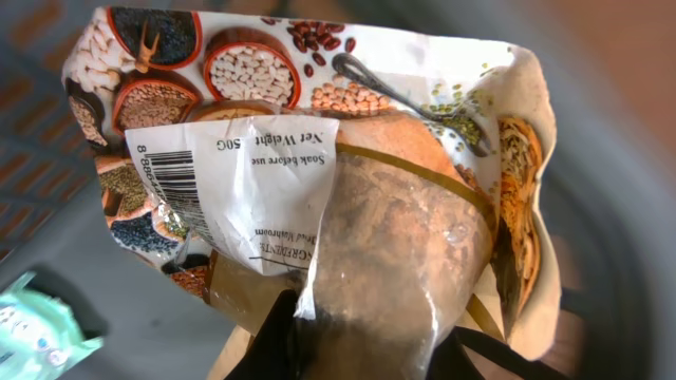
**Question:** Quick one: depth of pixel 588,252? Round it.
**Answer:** About 44 cm.

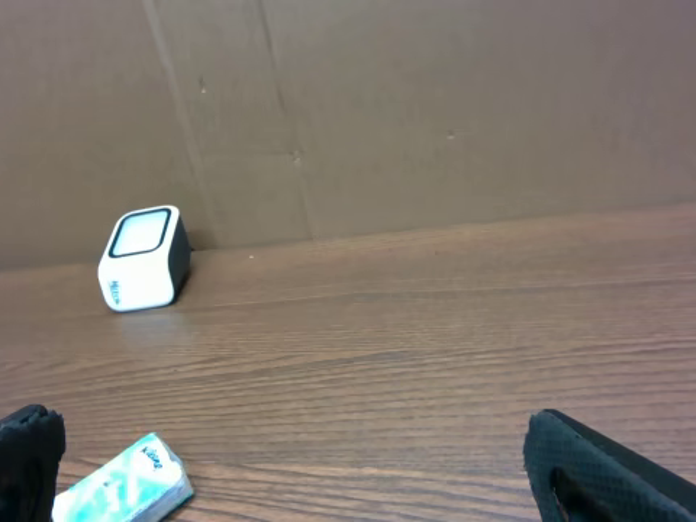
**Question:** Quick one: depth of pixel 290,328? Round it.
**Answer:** About 47 cm.

